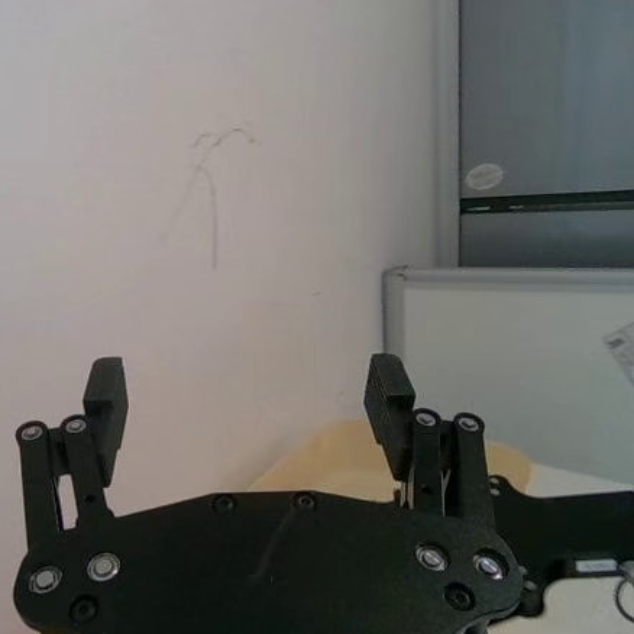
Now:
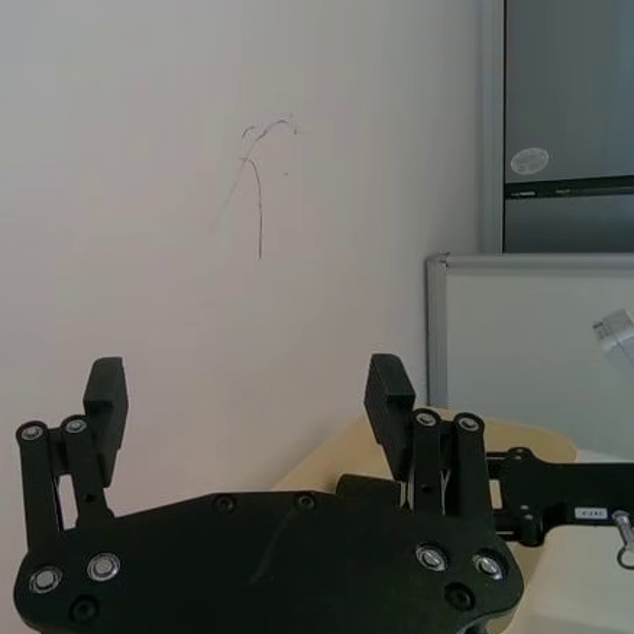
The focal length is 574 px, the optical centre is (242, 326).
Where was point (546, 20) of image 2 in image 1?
[498, 41]
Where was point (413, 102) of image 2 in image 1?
[370, 115]
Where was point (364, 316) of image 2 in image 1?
[321, 328]
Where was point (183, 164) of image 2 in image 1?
[133, 170]
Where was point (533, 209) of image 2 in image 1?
[489, 223]
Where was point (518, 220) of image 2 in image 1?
[474, 234]
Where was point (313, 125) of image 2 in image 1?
[270, 134]
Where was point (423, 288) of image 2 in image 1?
[380, 301]
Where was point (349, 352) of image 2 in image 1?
[306, 365]
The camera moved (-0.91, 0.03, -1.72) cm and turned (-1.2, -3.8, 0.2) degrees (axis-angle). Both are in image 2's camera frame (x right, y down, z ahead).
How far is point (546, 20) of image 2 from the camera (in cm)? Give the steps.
Match in image 1: (498, 41)
Lens distortion: small
With the camera's turn undone = (498, 41) rotated by (1.2, 3.8, -0.2) degrees = (547, 15)
Disparity in y = 15 - 20 = -5 px, too small to triangulate
Estimated depth ≈ 101.0 cm
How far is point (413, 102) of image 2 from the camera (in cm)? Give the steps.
Match in image 1: (370, 115)
Lens distortion: small
With the camera's turn undone = (370, 115) rotated by (1.2, 3.8, -0.2) degrees = (411, 97)
Disparity in y = 97 - 102 = -5 px, too small to triangulate
Estimated depth ≈ 87.0 cm
